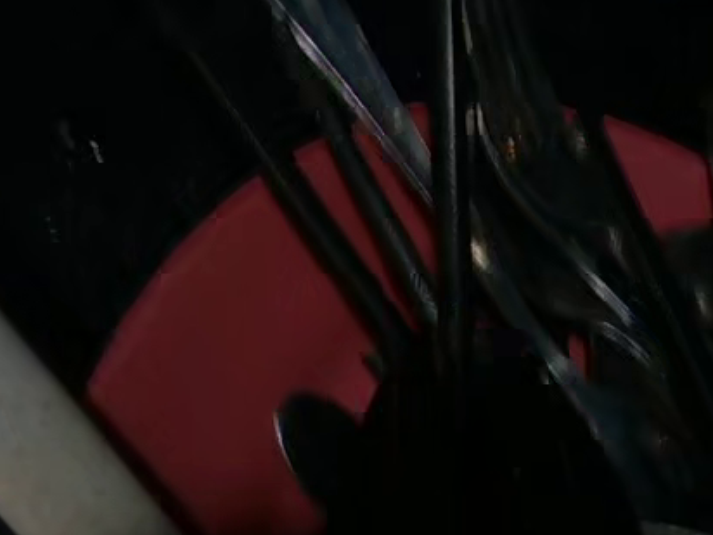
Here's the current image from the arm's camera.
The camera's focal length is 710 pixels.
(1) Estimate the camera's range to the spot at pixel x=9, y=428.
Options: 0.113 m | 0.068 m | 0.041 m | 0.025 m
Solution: 0.113 m
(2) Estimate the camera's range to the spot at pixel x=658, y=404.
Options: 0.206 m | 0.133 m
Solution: 0.133 m
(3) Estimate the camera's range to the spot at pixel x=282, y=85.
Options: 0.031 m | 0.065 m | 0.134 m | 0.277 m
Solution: 0.134 m
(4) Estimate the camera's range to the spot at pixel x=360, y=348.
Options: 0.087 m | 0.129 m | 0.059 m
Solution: 0.129 m
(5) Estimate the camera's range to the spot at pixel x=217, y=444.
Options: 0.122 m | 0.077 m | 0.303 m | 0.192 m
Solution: 0.122 m
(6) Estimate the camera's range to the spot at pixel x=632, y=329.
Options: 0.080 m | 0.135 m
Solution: 0.135 m
